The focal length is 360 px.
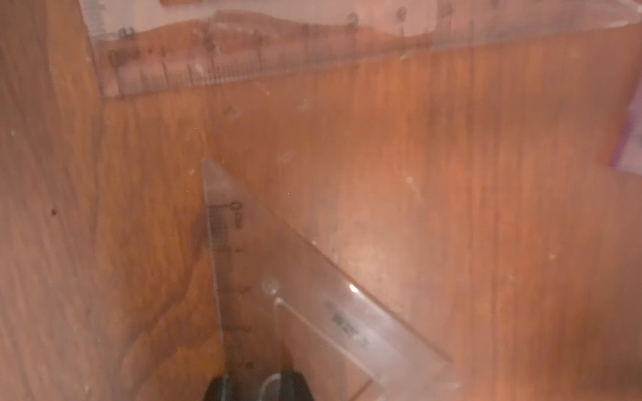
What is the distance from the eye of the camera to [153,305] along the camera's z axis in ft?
0.291

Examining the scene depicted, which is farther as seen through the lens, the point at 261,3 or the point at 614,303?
the point at 614,303

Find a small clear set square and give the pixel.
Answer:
(314,296)

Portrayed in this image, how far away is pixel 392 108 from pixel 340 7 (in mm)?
24

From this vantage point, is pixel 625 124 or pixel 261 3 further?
pixel 625 124

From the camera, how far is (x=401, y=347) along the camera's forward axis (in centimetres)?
10.6

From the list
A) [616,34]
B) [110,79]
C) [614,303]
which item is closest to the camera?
[110,79]

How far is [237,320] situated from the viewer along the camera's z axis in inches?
3.71

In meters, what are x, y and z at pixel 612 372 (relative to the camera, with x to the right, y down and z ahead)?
(0.081, 0.045, 0.121)

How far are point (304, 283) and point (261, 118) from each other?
4.1 centimetres

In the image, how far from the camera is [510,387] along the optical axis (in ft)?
0.383

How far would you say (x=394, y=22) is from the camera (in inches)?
3.19

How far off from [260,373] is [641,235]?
10.5cm

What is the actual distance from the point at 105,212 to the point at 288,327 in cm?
5.4

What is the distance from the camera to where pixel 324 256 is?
0.308 feet

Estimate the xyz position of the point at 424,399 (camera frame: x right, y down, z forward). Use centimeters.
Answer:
(2.8, 5.3, 11.2)

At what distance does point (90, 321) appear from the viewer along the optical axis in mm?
87

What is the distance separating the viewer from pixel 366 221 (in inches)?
3.68
